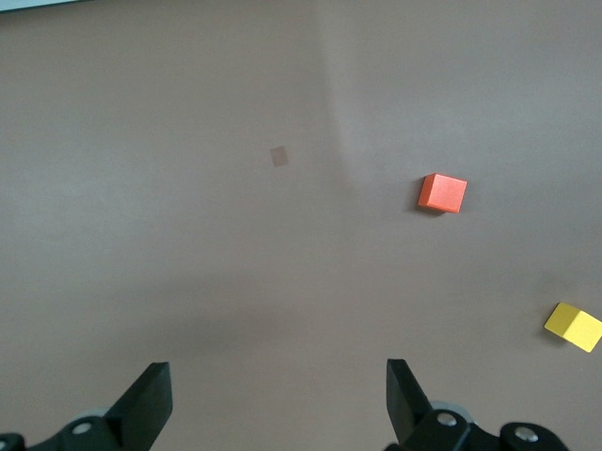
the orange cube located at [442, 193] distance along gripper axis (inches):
15.2
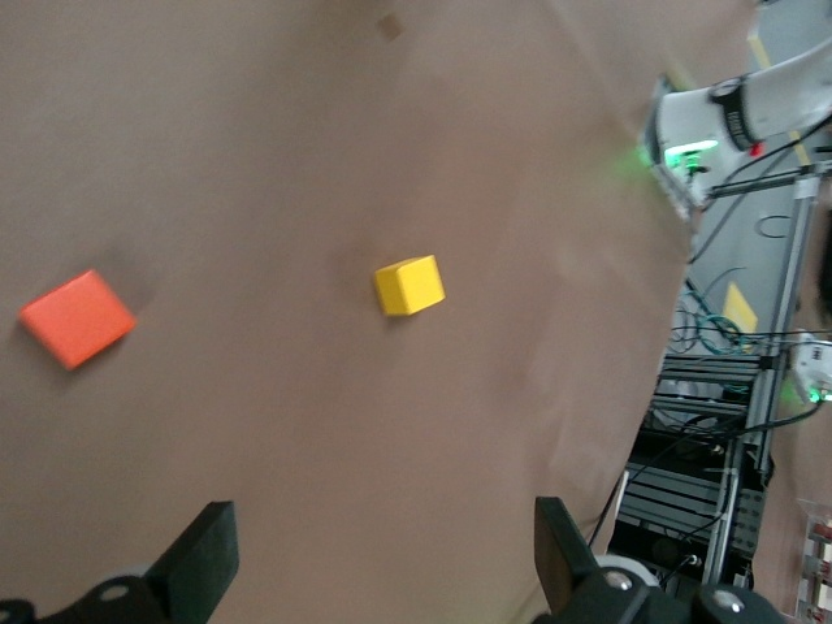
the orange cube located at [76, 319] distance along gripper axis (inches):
7.6
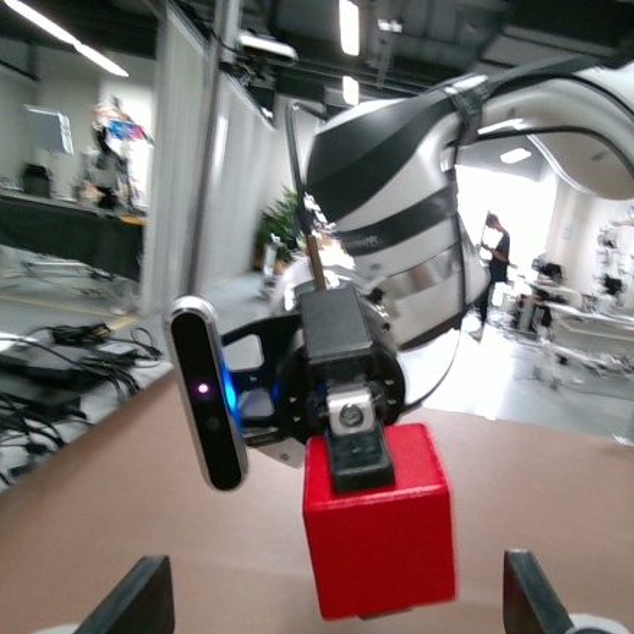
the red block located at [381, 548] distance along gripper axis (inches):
3.6
